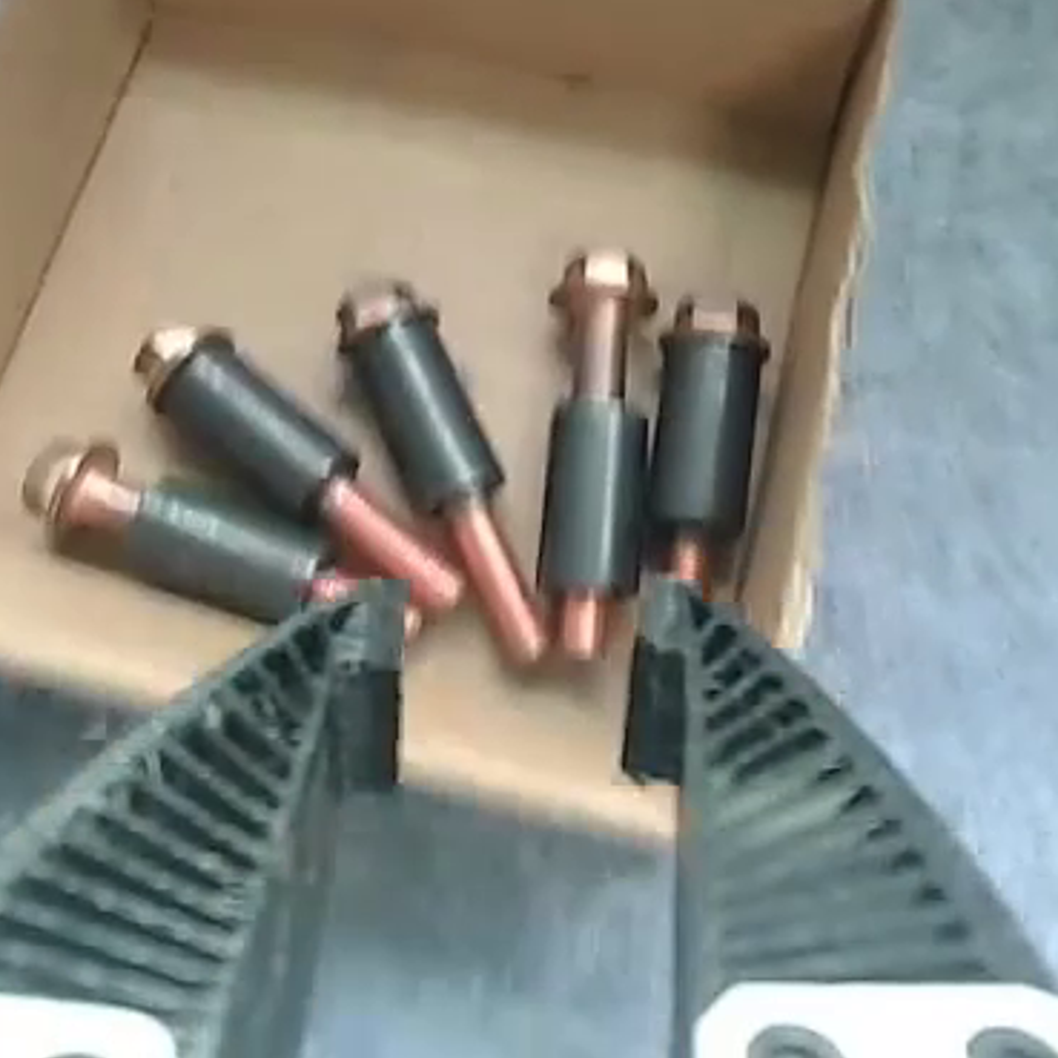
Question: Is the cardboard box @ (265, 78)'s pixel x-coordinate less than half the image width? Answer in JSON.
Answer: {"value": "yes"}

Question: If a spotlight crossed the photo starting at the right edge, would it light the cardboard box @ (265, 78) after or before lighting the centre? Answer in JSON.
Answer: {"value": "after"}

